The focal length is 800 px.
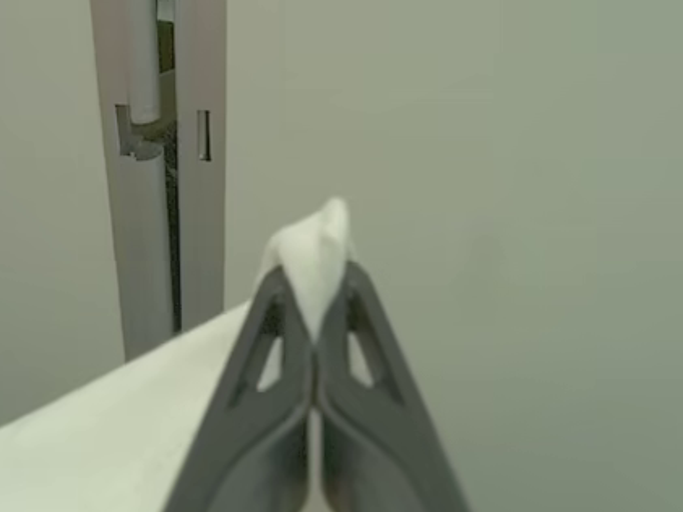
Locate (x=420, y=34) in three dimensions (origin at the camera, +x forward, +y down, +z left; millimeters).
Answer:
(479, -133, -48)

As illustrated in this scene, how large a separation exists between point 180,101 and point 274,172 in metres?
0.077

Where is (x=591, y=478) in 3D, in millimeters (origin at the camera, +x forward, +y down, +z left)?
(674, 182, -203)

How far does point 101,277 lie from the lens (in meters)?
0.562

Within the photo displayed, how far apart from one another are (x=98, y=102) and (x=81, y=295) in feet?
0.493

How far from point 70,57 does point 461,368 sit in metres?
0.356

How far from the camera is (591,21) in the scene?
0.478 meters

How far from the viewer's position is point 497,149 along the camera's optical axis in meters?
0.519

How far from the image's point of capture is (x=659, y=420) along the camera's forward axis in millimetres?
638

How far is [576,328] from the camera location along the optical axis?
1.943 feet

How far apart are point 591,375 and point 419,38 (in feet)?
0.963

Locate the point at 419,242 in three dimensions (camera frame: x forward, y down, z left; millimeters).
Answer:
(554, -9, -53)

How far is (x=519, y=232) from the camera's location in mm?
550

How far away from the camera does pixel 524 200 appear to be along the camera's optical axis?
537 millimetres

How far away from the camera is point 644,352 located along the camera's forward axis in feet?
1.980

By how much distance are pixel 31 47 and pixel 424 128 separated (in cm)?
24.9

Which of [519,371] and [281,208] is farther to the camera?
[519,371]

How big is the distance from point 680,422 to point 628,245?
0.172 m

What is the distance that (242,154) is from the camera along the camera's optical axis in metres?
0.517

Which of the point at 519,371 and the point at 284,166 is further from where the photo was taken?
the point at 519,371
